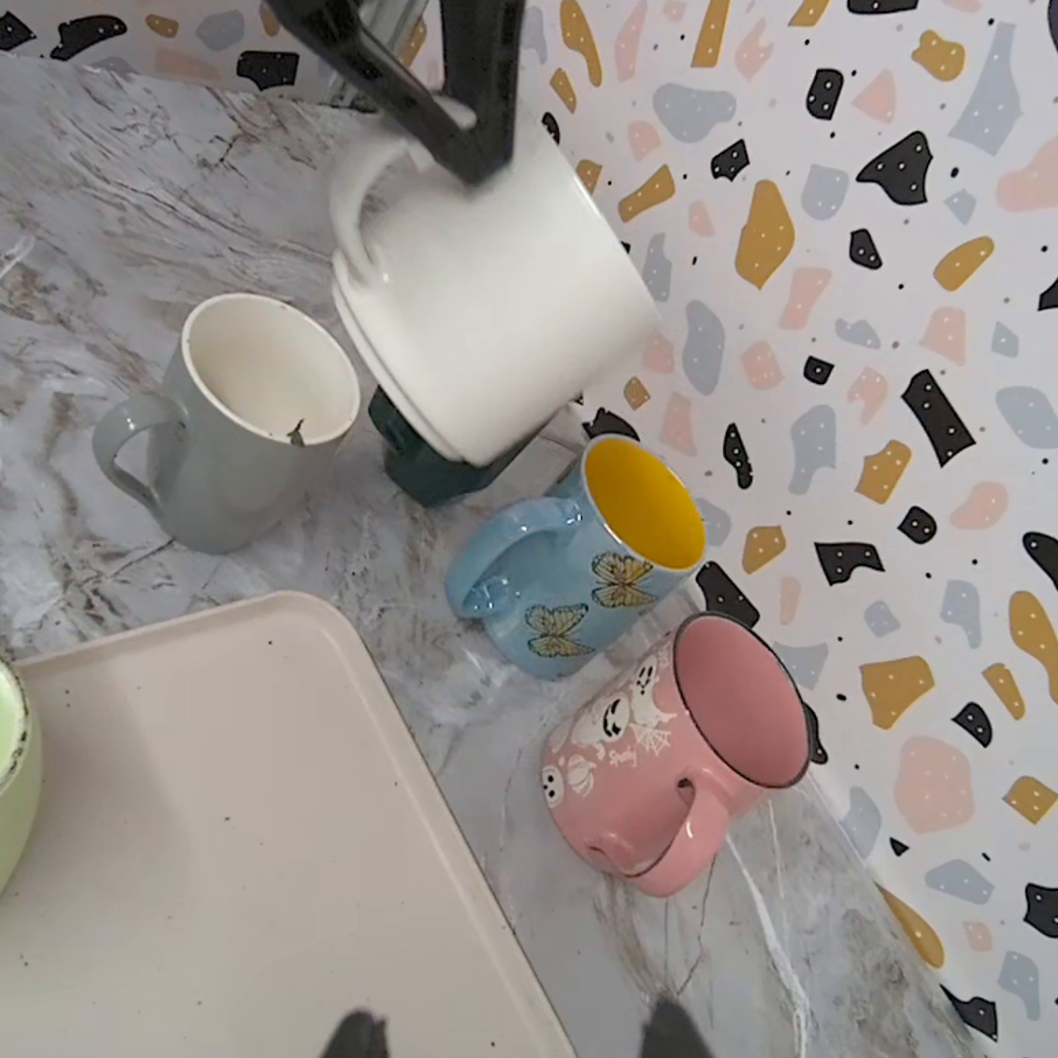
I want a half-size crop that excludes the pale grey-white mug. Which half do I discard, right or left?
Left
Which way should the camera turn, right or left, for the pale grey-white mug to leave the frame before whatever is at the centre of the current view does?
Right
